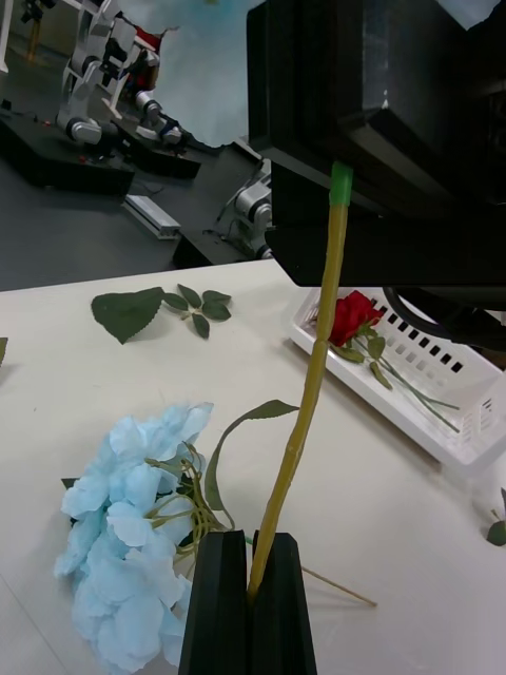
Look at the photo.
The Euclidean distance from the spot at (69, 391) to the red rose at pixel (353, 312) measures 19.1 inches.
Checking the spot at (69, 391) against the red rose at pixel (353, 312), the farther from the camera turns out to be the red rose at pixel (353, 312).
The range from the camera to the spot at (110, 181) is 104.8 inches.
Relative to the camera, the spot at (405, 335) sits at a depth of 32.0 inches.
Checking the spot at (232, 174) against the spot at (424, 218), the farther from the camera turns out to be the spot at (232, 174).
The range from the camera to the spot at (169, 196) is 131.2 inches.
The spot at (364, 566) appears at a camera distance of 15.6 inches.
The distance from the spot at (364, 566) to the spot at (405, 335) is 20.2 inches.
